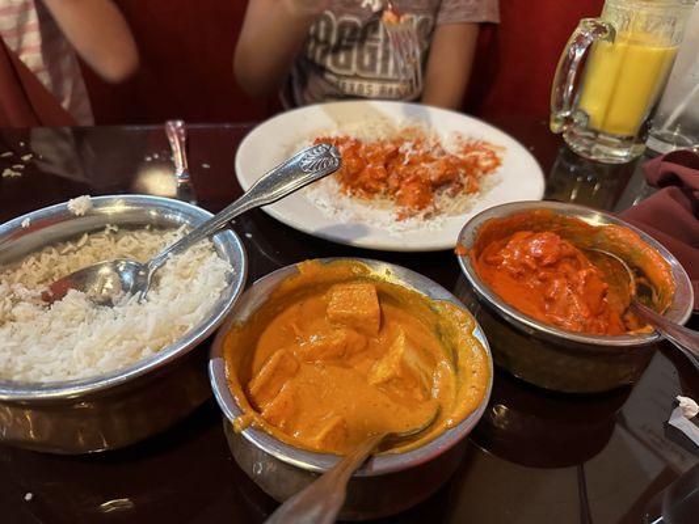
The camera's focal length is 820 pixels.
Tell me how far it is between the serving spoon in rice at (142, 274) and the bowl of orange curry at (349, 379). Give it in inches. Use a full sentence. Measured point to point, the serving spoon in rice at (142, 274) and the bowl of orange curry at (349, 379) are 5.7 inches apart.
Need the farther of the bowl of orange curry at (349, 379) and the red cloth napkin at (673, 210) from the camera. Use a full sentence. Given the bowl of orange curry at (349, 379) and the red cloth napkin at (673, 210), the farther one from the lens is the red cloth napkin.
the paneer cube at (404, 370), width
Give it in inches. Use a full sentence. The estimated width of the paneer cube at (404, 370) is 1.2 inches.
Compute the real length of the serving spoon in rice at (142, 274). Give it in inches. Use a full sentence. The longest measurement of the serving spoon in rice at (142, 274) is around 7.7 inches.
Between the paneer cube at (404, 370) and the red cloth napkin at (673, 210), how far is it in inches? Use a full sentence. Between the red cloth napkin at (673, 210) and the paneer cube at (404, 370), the distance is 10.0 inches.
Width across the bowl of orange curry at (349, 379), please. Give it in inches. Use a full sentence. The bowl of orange curry at (349, 379) has a width of 5.8 inches.
Along the viewing direction, how far away is the paneer cube at (404, 370) in inches? Use a full sentence. The paneer cube at (404, 370) has a depth from the camera of 17.1 inches.
